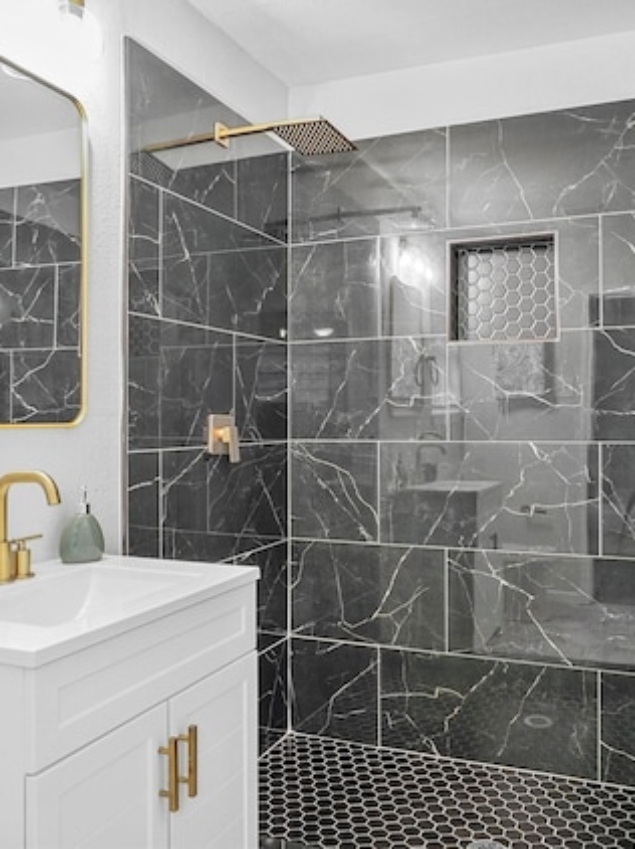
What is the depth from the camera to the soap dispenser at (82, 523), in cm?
187.2
